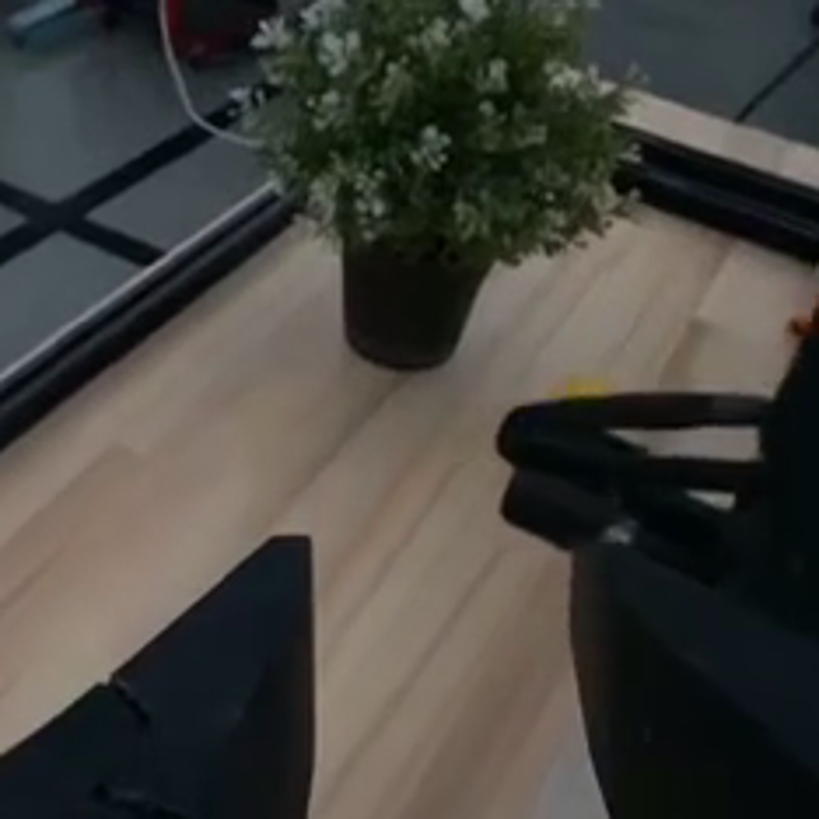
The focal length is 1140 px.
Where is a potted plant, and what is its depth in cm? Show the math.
Location: (442, 134)
Opposite edges: (301, 209), (596, 71)
Apparent size = √((596 − 301)² + (209 − 71)²) = 326 px
True size ≈ 14.6 cm
Distance from the camera = focal length × true size ÷ apparent size = 1140 × 14.6 ÷ 326 = 51.1 cm
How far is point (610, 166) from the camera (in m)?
0.534
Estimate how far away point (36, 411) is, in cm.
56.4
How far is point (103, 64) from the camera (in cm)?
294.2
